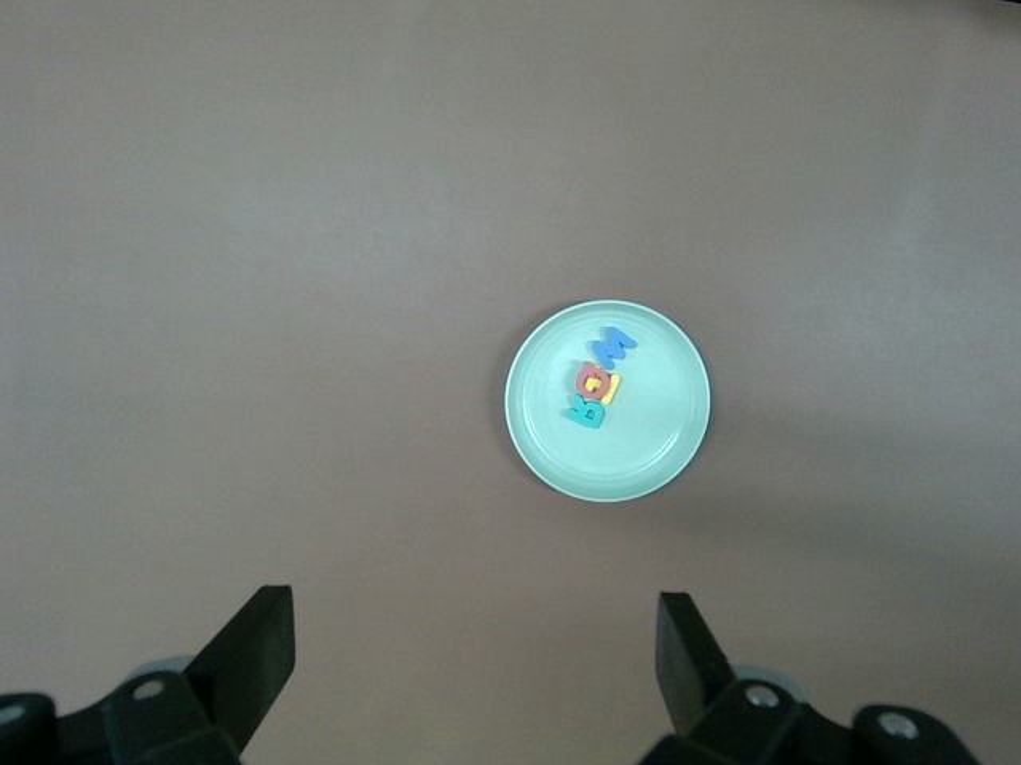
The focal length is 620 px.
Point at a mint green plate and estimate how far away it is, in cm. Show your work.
Location: (650, 431)
Edges: (504, 400), (709, 400)
Span in pixels = 709 - 504 = 205 px
Actual span ≈ 19.9 cm
Distance from the camera = focal length · actual span / span in pixels = 620 · 19.9 / 205 = 60.2 cm
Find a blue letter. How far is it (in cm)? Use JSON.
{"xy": [618, 341], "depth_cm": 61.3}
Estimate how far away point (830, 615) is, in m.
0.643
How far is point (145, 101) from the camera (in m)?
0.617
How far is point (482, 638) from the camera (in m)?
0.666
